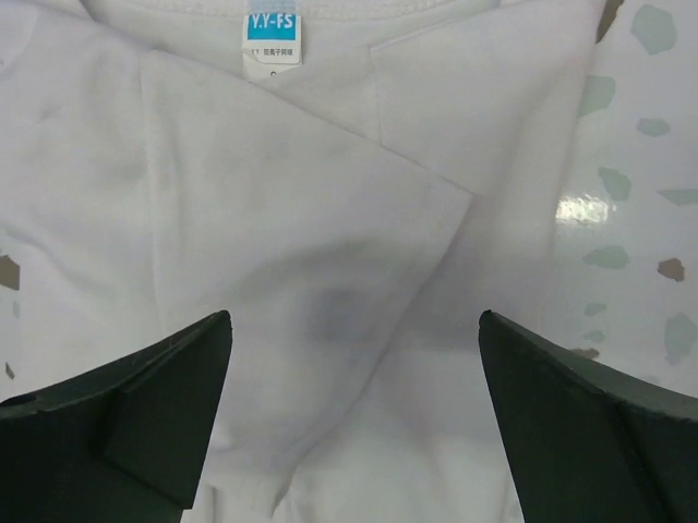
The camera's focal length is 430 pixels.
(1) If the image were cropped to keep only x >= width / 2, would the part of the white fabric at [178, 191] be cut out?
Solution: Yes
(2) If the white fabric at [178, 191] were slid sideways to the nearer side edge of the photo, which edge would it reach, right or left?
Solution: Left
